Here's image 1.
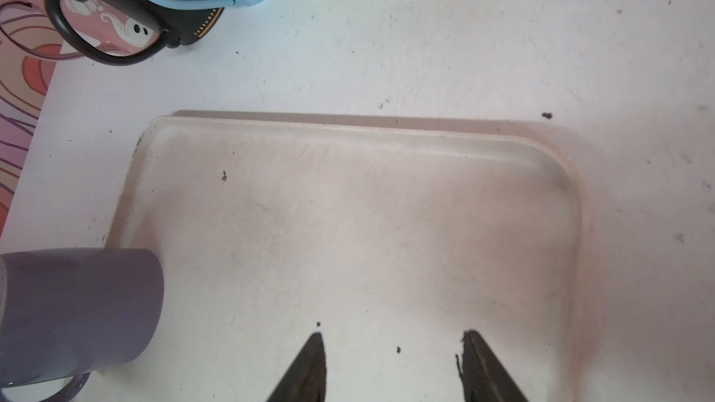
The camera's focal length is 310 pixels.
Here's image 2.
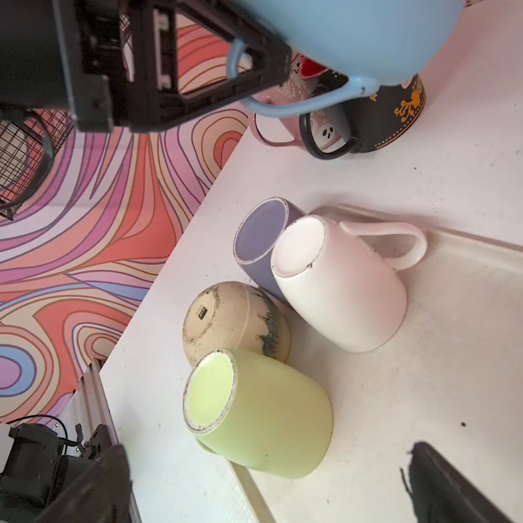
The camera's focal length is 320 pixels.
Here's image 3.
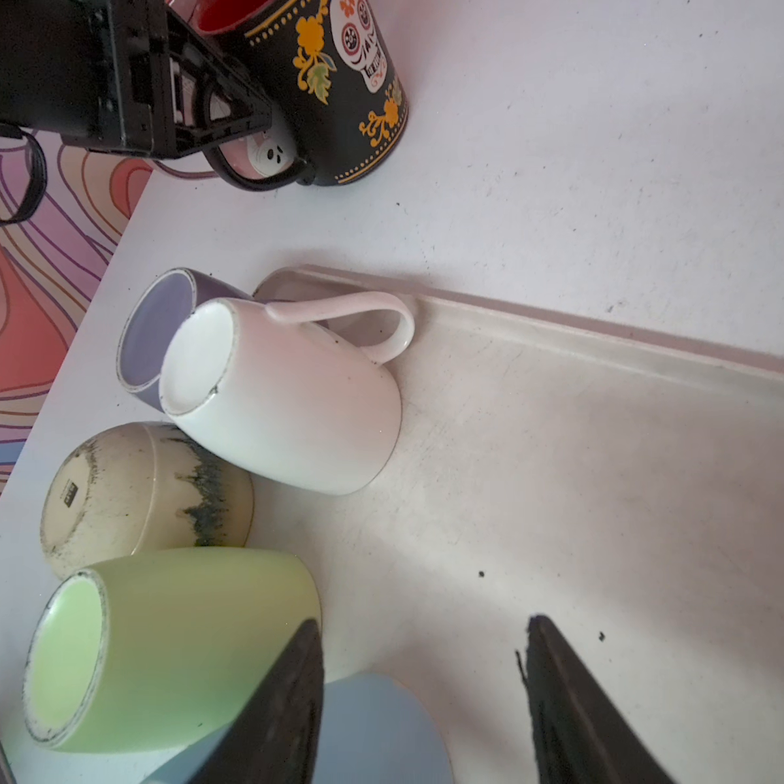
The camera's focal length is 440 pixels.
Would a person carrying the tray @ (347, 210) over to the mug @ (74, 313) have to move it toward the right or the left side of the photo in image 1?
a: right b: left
b

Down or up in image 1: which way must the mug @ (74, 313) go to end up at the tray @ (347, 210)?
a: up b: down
a

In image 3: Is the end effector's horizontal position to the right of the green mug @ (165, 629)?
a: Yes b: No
a

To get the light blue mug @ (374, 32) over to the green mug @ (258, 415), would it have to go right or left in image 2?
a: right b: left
b

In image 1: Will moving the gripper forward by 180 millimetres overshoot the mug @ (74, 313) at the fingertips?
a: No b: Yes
b

